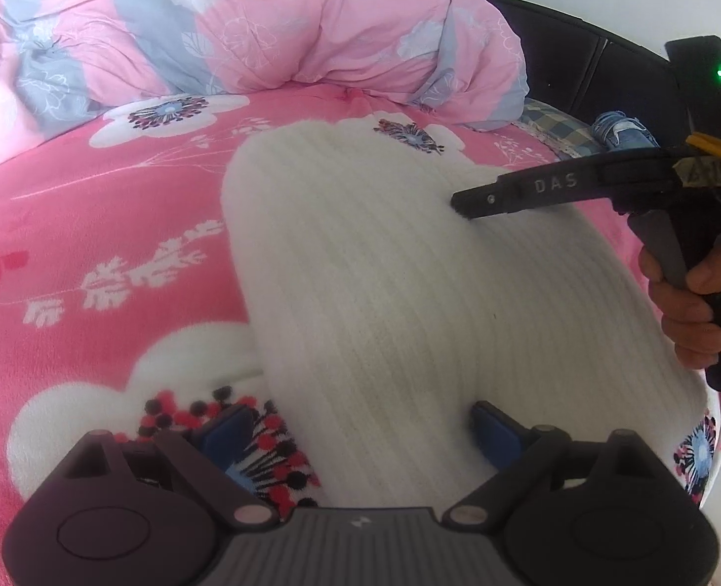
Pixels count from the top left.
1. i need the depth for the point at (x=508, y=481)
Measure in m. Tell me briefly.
The depth is 0.067 m.
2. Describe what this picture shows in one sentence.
A white ribbed, fuzzy knit item lies on a pink floral bed cover, with a dark gripper at the bottom, a hand holding a black device at the right, and bunched pink and grey-blue bedding behind.
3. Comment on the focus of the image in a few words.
Slightly soft and hazy.
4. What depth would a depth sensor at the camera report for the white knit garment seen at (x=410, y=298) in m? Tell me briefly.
0.151 m, roughly.
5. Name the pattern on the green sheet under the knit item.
The sheet under the knit item is pink, not green, and it has a floral pattern.
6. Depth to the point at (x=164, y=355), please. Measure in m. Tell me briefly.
It's 0.204 m away.
